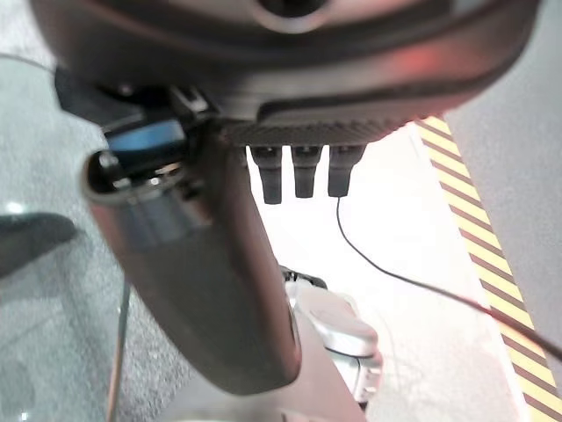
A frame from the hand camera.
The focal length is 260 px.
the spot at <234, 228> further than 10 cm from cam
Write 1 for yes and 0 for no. 0
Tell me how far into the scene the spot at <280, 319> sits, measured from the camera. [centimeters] I'd say 8.6 cm.
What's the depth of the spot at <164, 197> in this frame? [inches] The camera is 2.1 in from the spot at <164, 197>.
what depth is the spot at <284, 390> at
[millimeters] The depth is 158 mm.
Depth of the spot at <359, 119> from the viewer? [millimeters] It's about 59 mm away.
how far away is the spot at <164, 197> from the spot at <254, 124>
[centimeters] My estimate is 2.5 cm.
